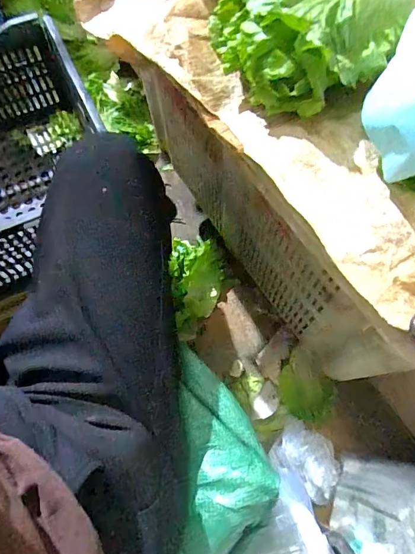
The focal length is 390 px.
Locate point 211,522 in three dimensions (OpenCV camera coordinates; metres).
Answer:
(0.004, 0.240, 0.397)

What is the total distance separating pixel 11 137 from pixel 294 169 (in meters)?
0.755

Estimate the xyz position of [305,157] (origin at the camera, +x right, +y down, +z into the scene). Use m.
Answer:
(0.090, -0.109, 0.350)

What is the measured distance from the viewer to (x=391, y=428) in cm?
72.1

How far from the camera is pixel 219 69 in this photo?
40.9cm

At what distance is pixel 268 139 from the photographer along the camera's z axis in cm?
36.7

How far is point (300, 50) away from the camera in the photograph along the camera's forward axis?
0.315m

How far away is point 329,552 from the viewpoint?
0.484 m

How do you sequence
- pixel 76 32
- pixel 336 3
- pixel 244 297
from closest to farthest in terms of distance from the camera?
pixel 336 3 → pixel 244 297 → pixel 76 32

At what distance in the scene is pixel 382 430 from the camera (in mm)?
729

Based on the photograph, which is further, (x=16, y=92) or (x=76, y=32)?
(x=76, y=32)

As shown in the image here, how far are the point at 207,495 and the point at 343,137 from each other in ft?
1.233

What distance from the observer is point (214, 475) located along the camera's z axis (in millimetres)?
409

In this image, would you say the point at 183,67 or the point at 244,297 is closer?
the point at 183,67

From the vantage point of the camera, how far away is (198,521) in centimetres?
40.0

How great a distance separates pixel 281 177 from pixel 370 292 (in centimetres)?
12.3

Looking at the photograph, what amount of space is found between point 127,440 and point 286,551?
0.946ft

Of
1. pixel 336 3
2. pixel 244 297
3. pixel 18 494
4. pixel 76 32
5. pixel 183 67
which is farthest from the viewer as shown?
pixel 76 32

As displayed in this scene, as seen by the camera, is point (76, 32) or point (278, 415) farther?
point (76, 32)

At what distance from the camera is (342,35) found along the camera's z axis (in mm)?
324

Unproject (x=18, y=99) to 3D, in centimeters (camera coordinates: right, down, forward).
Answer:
(-39.8, -37.3, 81.8)

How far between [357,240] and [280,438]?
1.722 feet

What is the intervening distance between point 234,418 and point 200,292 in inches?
15.50
